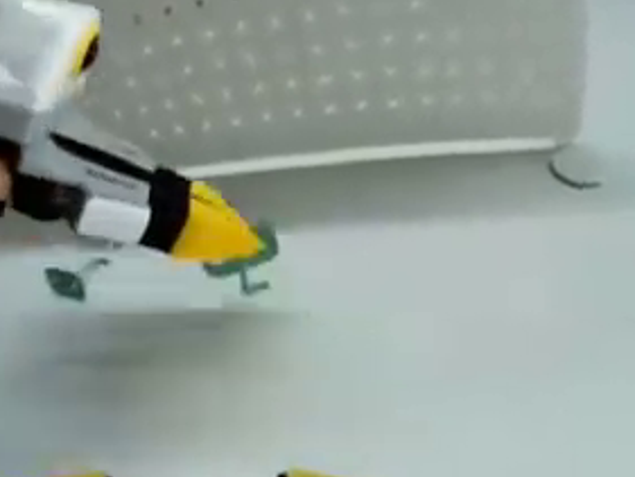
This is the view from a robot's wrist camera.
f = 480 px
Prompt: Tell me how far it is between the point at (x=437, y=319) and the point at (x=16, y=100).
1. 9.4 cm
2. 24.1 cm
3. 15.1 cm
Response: 2

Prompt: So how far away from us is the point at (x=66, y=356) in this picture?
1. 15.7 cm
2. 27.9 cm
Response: 2

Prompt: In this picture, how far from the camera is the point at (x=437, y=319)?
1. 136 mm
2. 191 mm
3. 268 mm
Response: 3

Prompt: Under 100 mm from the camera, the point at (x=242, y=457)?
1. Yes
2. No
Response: 2

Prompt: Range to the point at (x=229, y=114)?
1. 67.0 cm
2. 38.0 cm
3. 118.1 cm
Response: 2

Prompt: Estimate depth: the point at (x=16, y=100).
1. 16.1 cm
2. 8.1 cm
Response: 1

